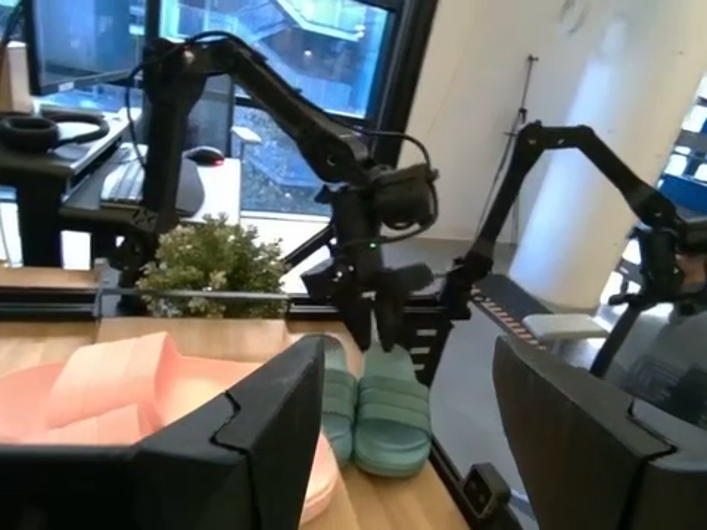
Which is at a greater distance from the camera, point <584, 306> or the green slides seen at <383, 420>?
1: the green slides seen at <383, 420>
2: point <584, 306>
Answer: 2
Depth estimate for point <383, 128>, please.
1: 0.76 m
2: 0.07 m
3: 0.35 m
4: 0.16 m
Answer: 1
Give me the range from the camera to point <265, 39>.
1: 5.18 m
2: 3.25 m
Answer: 2
